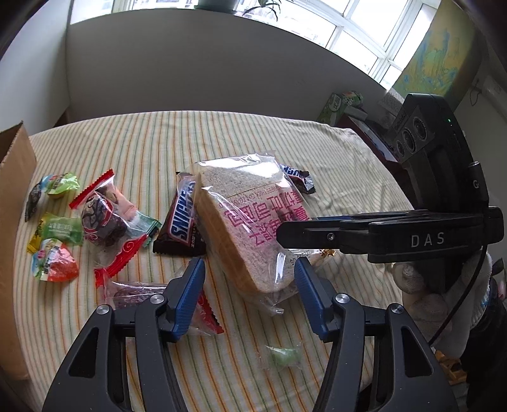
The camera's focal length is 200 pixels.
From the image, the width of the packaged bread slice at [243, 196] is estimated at 8.2 cm.
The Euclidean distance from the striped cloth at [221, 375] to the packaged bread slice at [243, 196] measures 12.8 cm.
